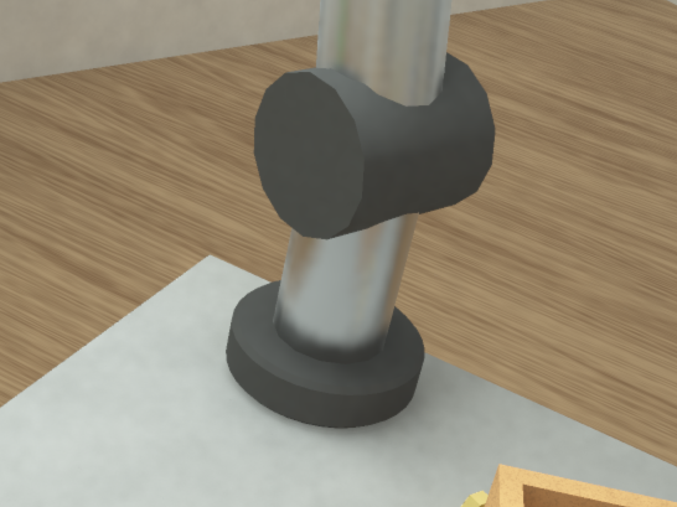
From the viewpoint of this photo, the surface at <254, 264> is 2.5m away.
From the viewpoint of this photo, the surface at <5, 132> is 2.8m away.
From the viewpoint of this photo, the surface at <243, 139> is 2.9m away.
